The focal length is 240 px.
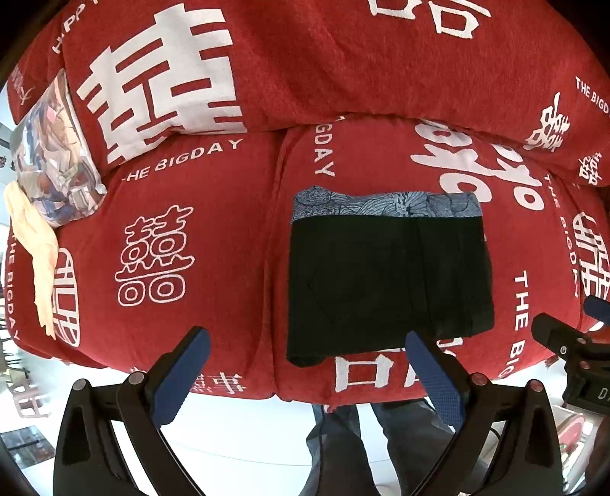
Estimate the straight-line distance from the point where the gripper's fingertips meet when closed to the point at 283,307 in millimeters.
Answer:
221

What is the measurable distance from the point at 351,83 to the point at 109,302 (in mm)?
614

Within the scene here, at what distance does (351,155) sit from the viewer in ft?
1.272

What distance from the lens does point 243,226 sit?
37.7 cm

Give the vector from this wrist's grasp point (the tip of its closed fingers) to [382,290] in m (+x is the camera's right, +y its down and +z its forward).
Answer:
(0.086, 0.000, 0.128)

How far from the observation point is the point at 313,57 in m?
0.274

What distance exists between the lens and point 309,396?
34.6cm

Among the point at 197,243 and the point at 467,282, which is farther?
the point at 197,243

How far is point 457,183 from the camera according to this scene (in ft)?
1.160

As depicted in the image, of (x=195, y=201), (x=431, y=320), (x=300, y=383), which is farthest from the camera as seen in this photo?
(x=195, y=201)

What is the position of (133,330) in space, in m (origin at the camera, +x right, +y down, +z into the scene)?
(-0.326, 0.132, 0.339)

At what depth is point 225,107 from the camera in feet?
1.092

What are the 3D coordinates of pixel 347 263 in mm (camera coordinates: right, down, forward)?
(45, 3, 265)

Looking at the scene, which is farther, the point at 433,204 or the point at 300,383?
the point at 300,383

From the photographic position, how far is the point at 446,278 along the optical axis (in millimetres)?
254

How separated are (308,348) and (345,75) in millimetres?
413

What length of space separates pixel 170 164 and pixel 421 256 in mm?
492

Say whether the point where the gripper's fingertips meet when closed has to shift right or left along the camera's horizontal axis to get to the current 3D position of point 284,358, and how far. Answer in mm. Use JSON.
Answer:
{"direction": "left", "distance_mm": 34}

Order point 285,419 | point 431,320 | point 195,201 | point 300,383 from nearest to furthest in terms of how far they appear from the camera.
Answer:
point 431,320 < point 300,383 < point 195,201 < point 285,419

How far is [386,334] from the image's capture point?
9.86 inches

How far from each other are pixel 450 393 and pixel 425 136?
483 millimetres

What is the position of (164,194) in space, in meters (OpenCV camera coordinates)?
(-0.279, -0.128, 0.388)

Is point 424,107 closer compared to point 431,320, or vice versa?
point 431,320

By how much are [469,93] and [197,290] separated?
1.961 ft

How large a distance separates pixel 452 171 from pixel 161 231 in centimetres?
55.1

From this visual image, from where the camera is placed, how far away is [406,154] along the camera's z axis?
1.240 feet

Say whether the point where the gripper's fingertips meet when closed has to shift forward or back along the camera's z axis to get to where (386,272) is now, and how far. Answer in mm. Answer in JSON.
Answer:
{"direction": "forward", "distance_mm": 132}
